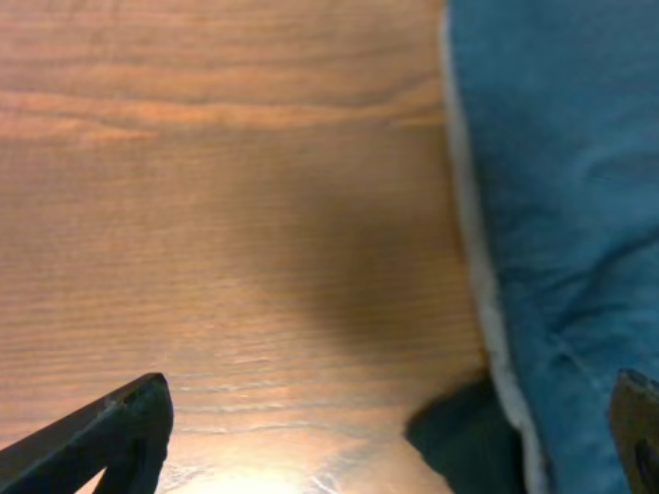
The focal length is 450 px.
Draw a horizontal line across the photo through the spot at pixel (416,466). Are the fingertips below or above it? In the photo, the fingertips are above the spot at pixel (416,466).
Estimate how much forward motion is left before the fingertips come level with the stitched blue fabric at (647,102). Roughly 22.7 centimeters ahead of the tips.
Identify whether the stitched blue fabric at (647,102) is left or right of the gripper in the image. The answer is right.
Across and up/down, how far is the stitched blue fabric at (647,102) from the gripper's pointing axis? It's 16.7 centimeters right and 3.7 centimeters up in the gripper's frame.
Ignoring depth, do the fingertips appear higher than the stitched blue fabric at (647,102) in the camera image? No.
